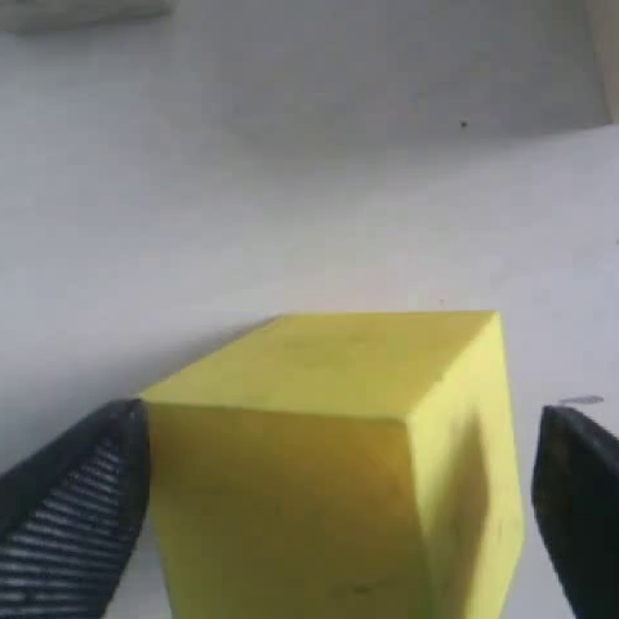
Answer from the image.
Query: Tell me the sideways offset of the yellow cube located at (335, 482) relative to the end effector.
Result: Estimate: 3mm left.
